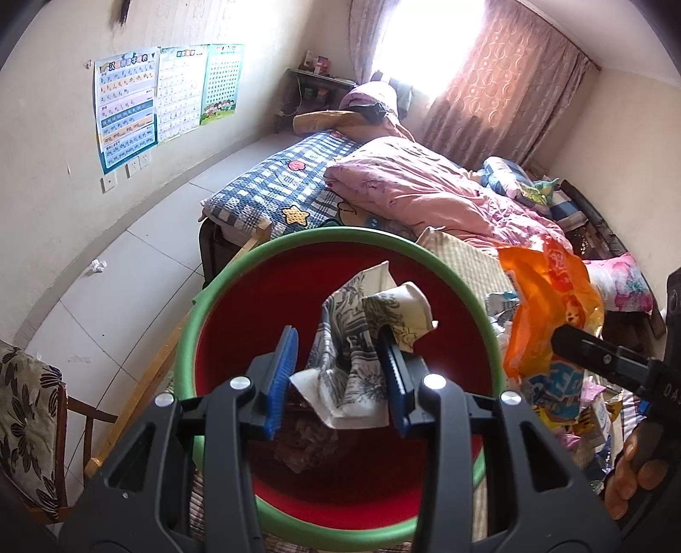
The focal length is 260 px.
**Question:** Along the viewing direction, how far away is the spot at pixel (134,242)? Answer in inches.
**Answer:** I'd estimate 43.1 in.

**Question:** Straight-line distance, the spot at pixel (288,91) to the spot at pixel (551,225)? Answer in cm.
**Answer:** It comes to 259.4 cm.

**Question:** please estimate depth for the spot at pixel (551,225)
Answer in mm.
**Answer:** Estimated at 1276 mm.

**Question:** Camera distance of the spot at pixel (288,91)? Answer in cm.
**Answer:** Around 220.1 cm.

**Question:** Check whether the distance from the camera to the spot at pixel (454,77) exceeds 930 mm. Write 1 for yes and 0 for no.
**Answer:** 1

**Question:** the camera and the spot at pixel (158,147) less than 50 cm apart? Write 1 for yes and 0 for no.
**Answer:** 0

